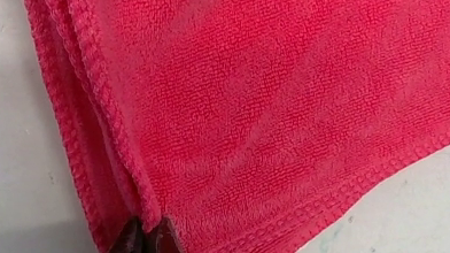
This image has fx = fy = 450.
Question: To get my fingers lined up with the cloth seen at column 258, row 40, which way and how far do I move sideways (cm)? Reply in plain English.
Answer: About 3.6 centimetres to the right.

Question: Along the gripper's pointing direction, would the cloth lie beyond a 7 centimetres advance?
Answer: no

